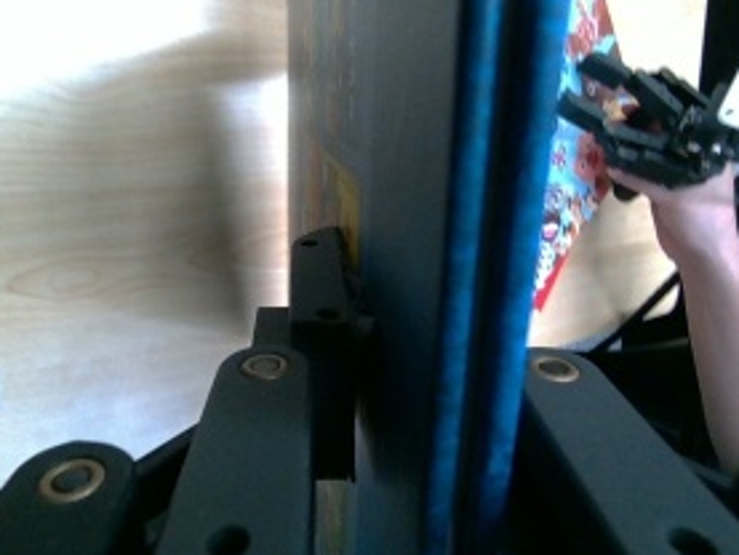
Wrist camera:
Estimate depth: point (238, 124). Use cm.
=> 34.0 cm
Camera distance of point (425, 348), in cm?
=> 6.4 cm
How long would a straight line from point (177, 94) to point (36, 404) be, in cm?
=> 18.3 cm
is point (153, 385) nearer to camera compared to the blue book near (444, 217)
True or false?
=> false
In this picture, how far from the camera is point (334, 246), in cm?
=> 11.6 cm
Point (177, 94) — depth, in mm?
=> 313 mm
